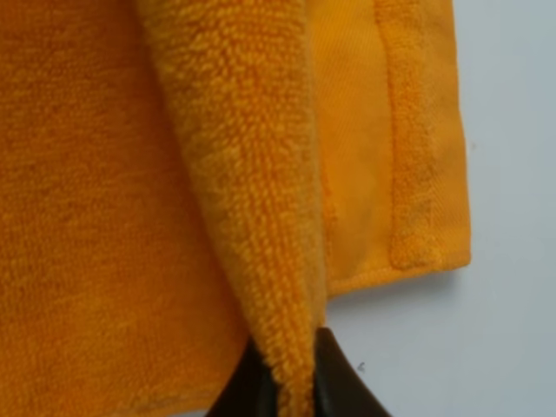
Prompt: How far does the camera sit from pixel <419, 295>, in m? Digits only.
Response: 0.210

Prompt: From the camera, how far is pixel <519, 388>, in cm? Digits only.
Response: 23.6

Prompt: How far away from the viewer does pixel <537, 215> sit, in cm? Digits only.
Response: 22.7

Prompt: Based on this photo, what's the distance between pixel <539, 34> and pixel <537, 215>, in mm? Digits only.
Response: 75

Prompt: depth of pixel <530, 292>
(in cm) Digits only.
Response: 23.1

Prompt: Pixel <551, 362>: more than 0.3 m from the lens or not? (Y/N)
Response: N

